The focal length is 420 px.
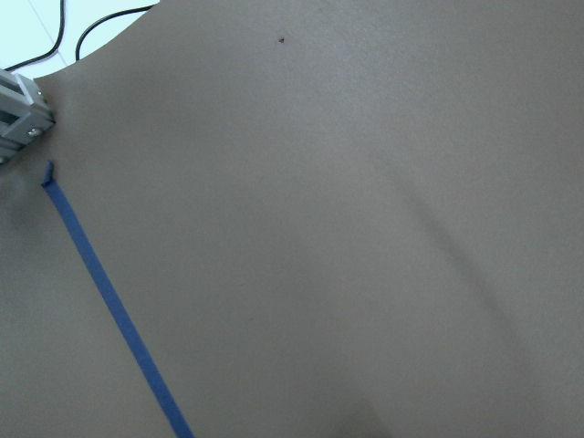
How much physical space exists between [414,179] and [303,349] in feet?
0.395

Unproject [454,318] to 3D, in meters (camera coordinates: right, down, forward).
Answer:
(0.091, 0.056, 0.236)

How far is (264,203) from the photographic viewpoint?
26.4 centimetres

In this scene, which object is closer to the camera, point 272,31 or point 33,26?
point 272,31

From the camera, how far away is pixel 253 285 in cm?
26.1

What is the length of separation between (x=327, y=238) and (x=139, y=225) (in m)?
0.125

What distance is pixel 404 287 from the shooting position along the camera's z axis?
24.3 cm

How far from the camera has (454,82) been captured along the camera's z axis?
0.817 feet

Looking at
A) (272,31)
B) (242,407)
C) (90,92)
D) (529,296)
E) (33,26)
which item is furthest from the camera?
(33,26)

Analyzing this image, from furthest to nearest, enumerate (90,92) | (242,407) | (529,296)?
(90,92)
(242,407)
(529,296)

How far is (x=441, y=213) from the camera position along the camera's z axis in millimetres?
243

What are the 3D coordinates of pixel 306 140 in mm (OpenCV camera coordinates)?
(8, -48, 263)

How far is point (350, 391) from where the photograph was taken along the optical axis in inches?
9.56

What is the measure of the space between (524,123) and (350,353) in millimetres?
165

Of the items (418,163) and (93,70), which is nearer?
(418,163)

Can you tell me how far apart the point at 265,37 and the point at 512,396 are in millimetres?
257

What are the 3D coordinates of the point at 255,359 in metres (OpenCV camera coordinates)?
(-0.023, 0.086, 0.256)

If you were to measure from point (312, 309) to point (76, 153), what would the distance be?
19.4cm

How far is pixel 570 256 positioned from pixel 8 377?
0.361 metres

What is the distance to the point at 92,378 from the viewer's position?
27.5 centimetres

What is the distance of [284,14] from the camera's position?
0.274 metres

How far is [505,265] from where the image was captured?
0.234 metres

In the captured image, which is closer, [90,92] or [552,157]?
[552,157]
